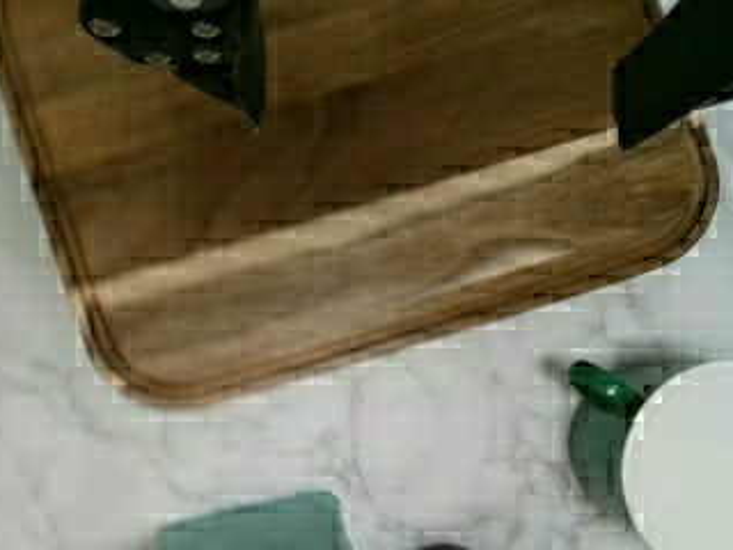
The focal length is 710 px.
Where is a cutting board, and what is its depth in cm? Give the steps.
Pixel: (351, 216)
Endpoints: (40, 203), (715, 203)
Size in pixels = 715 - 40 = 675 px
Real size ≈ 40.7 cm
Depth = focal length * real size / size in pixels = 710 * 40.7 / 675 = 42.8 cm
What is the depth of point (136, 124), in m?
0.416
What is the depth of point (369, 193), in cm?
41.9
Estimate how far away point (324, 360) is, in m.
0.416
